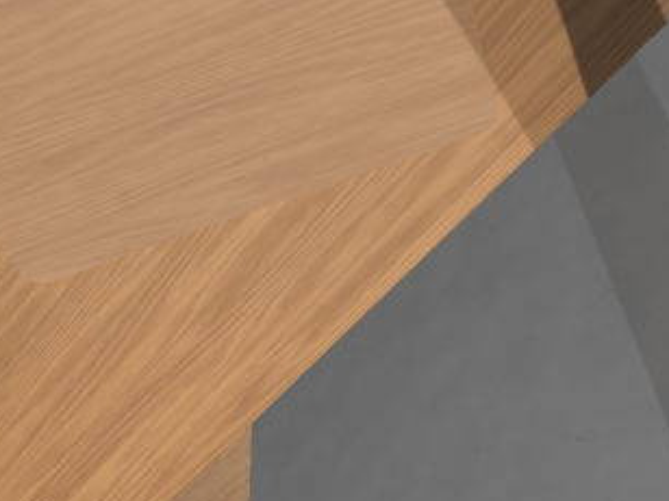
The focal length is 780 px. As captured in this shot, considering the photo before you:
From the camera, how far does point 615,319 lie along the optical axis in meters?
0.634

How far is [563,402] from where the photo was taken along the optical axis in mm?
633

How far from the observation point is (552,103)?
46.4 centimetres

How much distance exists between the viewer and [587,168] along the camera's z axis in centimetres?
76.8

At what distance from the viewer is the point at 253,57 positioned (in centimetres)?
43.5

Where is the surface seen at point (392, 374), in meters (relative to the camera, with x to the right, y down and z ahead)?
(0.062, 0.135, 0.852)

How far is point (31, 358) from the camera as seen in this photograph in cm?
54.6

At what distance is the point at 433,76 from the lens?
449 millimetres

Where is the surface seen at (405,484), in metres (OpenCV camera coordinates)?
(0.066, 0.220, 0.736)

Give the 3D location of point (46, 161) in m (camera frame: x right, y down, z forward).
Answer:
(-0.174, -0.054, 0.462)

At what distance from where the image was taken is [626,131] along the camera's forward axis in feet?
2.459

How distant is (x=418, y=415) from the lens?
77.6 cm
